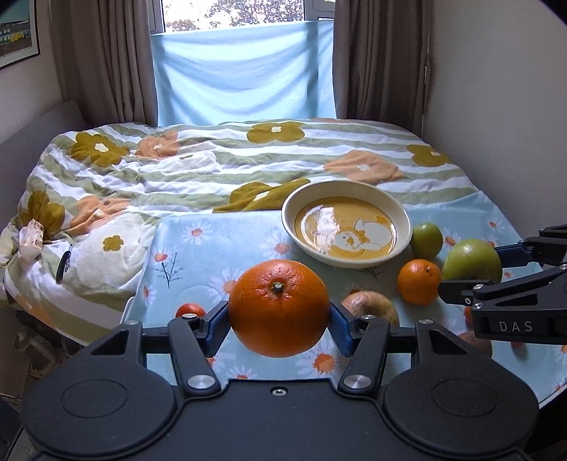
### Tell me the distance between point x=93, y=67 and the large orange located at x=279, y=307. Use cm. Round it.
about 177 centimetres

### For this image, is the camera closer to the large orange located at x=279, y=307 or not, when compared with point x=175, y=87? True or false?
true

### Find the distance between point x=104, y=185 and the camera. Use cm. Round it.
about 90 centimetres

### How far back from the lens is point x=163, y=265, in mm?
about 373 millimetres

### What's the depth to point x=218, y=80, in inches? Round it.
about 53 inches

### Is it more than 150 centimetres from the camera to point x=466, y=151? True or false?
false

